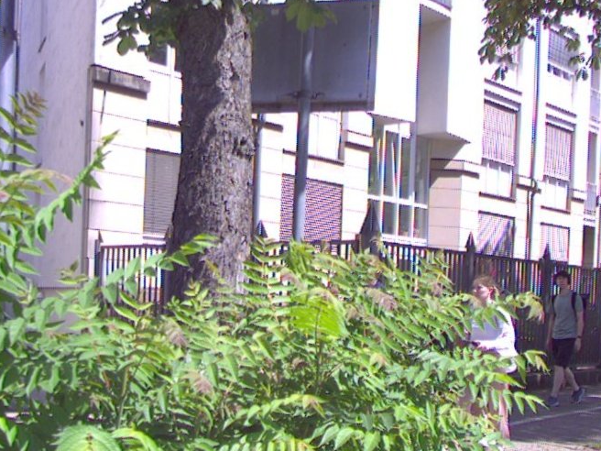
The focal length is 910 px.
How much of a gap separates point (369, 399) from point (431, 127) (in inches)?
791

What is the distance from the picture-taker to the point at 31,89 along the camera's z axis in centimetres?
292

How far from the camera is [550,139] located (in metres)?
28.3

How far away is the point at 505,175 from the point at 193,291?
2410 centimetres

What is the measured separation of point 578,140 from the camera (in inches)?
1193

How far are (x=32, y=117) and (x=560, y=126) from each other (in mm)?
28054

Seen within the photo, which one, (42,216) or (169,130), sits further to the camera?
(169,130)

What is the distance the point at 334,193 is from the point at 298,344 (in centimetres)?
1723

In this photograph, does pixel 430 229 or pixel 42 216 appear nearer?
pixel 42 216

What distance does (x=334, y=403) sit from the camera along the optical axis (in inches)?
141

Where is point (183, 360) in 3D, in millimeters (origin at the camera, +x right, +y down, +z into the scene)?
(-397, 437, 3024)

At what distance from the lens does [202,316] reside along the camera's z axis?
378 centimetres

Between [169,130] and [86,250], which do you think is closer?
[86,250]

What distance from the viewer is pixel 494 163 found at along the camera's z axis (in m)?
26.5

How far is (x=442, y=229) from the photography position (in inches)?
969

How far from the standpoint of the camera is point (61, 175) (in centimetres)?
251

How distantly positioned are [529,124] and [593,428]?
18.2 metres

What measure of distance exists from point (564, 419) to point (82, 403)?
899 centimetres

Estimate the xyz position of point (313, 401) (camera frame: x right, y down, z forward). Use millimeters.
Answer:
(49, 705, 3758)

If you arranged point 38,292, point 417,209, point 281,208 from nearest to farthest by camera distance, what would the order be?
point 38,292
point 281,208
point 417,209

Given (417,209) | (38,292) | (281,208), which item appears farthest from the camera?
(417,209)

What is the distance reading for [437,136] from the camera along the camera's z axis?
24.7 metres

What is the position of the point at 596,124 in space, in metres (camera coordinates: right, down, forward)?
(9.52, -3.09, 31.55)
